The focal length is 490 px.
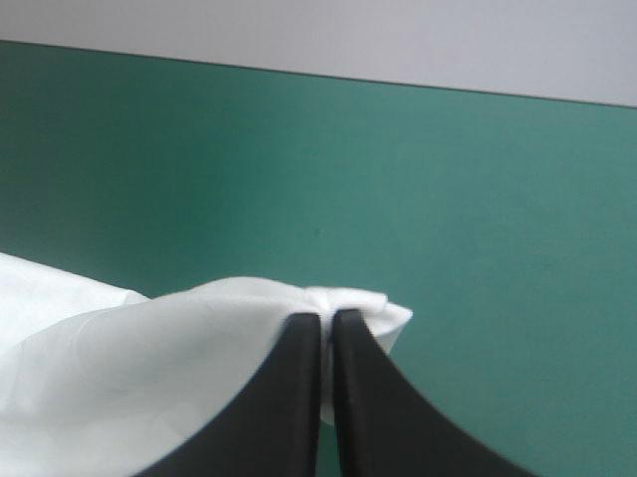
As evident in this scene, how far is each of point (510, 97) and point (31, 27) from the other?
41.9 centimetres

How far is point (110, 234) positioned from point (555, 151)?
31.9 centimetres

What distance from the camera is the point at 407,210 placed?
0.338 meters

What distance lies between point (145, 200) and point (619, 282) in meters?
0.317

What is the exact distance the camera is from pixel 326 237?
33.0 centimetres

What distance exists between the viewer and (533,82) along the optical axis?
39.2cm

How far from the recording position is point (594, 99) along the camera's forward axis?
0.381m

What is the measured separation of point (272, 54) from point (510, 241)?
0.805 feet

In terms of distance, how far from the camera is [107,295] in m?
0.301

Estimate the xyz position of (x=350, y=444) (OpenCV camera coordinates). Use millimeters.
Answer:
(5, 32, 69)

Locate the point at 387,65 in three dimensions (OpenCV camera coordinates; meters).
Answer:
(0.058, -0.125, 0.408)

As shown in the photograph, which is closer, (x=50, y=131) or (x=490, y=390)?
(x=490, y=390)

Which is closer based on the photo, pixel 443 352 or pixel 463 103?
pixel 443 352

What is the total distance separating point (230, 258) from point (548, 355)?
20.2cm

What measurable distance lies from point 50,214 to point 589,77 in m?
0.420

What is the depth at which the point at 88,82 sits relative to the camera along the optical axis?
41.1cm

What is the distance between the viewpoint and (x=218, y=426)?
2.83 inches

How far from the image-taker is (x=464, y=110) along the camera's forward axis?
1.247ft

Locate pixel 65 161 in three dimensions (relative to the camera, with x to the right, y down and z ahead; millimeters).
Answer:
(-189, -41, 371)

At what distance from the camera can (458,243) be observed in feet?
1.063
